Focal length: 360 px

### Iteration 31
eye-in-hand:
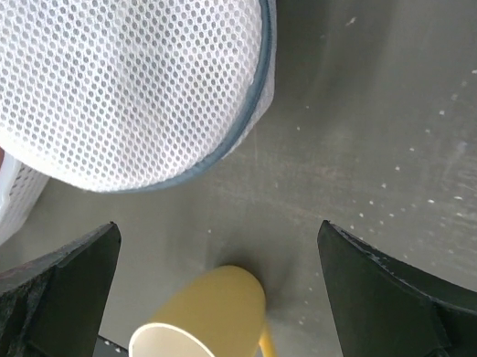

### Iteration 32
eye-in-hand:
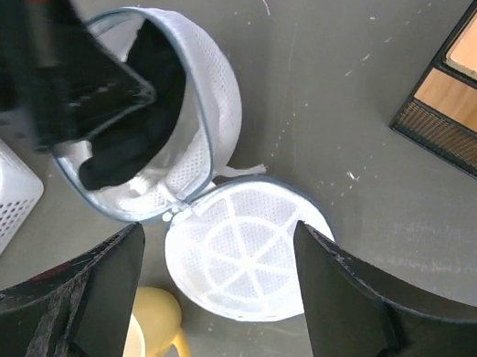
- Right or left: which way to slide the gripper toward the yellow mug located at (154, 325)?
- Left
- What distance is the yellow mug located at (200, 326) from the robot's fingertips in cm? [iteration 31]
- 11.3 cm
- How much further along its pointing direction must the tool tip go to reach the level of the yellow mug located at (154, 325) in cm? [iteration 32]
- 2.9 cm
